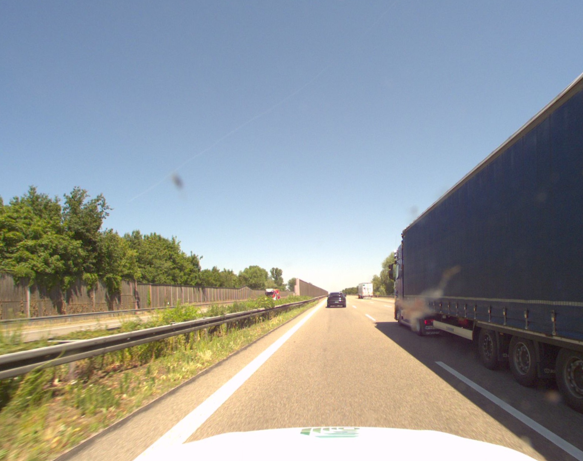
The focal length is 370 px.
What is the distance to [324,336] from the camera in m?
12.5

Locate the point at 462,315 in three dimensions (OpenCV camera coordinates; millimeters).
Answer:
(3907, 1886, 7765)

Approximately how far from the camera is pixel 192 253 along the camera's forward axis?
6563cm

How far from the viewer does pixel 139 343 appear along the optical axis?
756cm

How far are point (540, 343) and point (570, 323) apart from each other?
3.77ft

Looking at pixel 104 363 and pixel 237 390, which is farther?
pixel 104 363

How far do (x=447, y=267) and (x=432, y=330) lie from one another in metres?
2.48

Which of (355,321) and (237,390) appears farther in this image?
(355,321)

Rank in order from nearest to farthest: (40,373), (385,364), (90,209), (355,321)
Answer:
(40,373) < (385,364) < (355,321) < (90,209)

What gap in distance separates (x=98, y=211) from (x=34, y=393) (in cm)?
4117

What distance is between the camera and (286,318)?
833 inches

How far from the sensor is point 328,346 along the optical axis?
997 centimetres

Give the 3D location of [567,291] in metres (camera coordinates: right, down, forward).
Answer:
(3.50, 0.75, 4.26)

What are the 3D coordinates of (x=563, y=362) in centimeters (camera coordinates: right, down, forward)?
(366, 173, 439)

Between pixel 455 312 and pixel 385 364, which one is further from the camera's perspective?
pixel 455 312

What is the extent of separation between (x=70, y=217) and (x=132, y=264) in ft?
33.8

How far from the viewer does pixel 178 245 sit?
6362 cm

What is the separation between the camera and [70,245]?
3656 cm

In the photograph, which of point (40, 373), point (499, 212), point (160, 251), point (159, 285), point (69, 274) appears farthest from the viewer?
point (160, 251)

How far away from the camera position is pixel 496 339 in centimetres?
620

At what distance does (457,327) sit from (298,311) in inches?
798

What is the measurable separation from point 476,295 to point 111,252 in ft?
132

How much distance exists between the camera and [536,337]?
4.91 m
